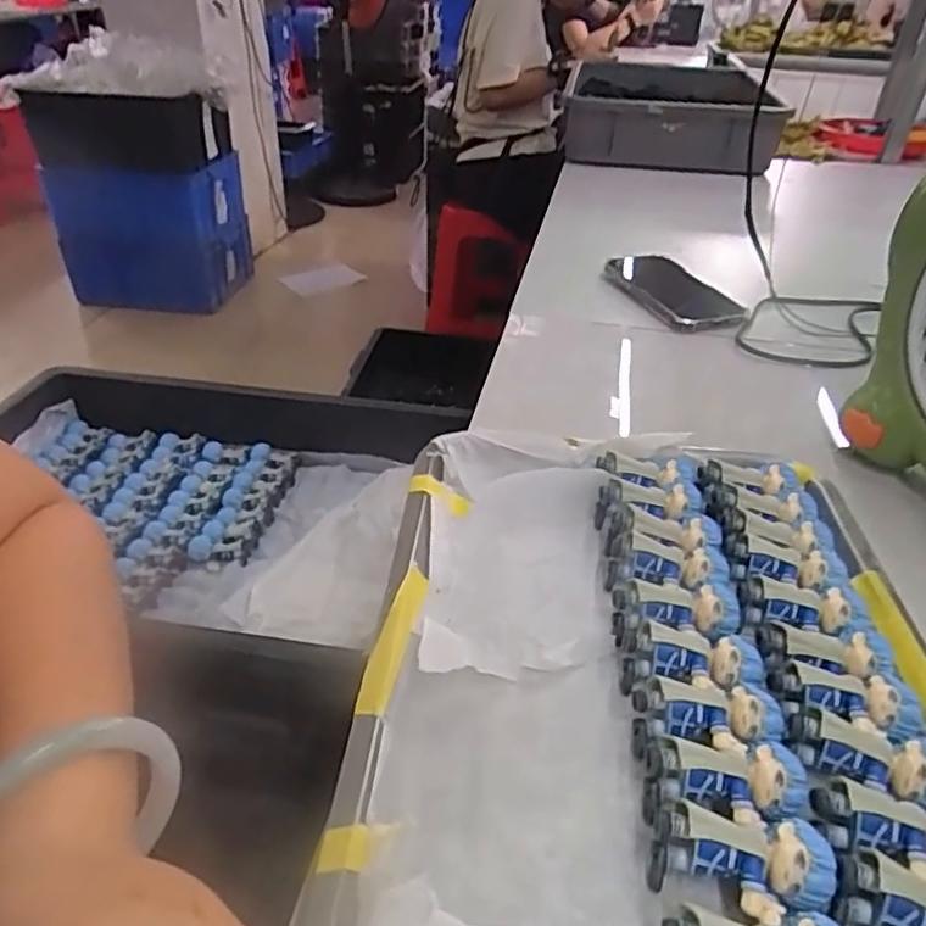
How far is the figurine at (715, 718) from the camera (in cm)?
31.2
